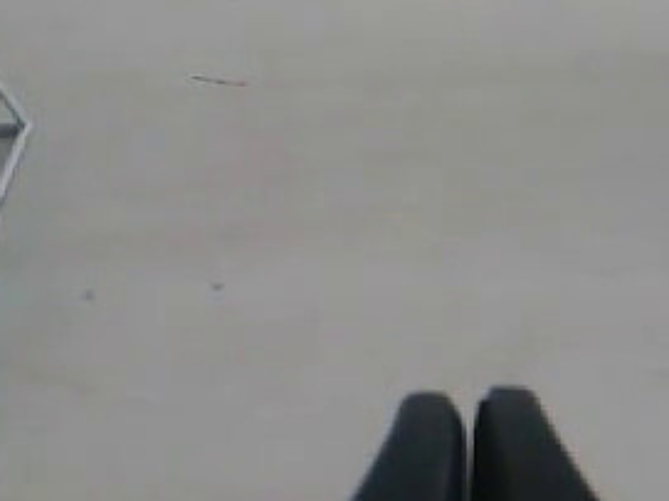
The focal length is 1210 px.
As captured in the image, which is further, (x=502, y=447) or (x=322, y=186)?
(x=322, y=186)

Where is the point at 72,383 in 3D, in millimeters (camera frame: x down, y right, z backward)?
(38, -75, -370)

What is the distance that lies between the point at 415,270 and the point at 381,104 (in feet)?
0.307

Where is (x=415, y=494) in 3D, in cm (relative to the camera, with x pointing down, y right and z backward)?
(1.9, 0.6, -9.6)

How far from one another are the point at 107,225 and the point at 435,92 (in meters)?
0.129

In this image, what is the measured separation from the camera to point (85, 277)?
404 mm

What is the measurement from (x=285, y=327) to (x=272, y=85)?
0.435ft

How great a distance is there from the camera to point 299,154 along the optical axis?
0.438m

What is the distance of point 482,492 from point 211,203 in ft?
1.085

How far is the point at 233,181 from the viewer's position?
43.1 cm

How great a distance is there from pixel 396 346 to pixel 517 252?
0.175 ft

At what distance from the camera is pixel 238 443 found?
0.344m

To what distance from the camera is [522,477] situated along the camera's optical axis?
99 mm

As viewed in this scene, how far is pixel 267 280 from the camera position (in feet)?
1.283

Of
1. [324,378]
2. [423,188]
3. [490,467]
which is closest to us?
[490,467]

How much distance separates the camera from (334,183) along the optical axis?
422 mm

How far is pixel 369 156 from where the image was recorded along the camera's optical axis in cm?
43.1

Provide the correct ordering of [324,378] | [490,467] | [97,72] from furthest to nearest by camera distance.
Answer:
[97,72] → [324,378] → [490,467]

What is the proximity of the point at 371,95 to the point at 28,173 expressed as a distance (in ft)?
0.413

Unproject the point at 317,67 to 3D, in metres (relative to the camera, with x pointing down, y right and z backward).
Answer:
(-0.072, -0.007, -0.479)

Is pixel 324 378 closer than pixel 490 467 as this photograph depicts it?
No

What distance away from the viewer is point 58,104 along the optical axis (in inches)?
18.96

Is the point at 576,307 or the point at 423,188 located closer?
the point at 576,307
